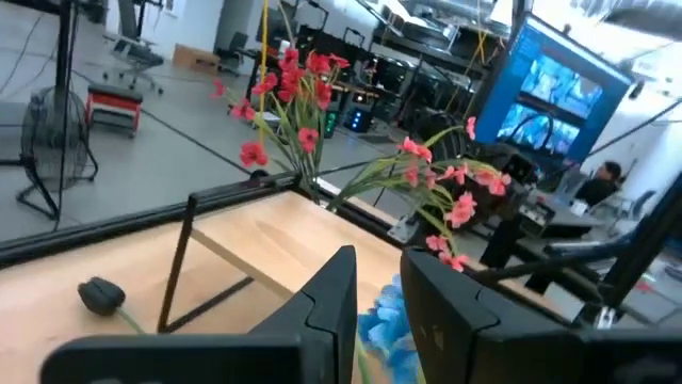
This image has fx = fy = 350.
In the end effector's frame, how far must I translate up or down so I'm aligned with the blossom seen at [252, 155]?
down: 0.045 m
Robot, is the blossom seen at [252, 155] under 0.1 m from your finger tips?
no
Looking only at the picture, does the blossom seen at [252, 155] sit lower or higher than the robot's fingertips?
higher
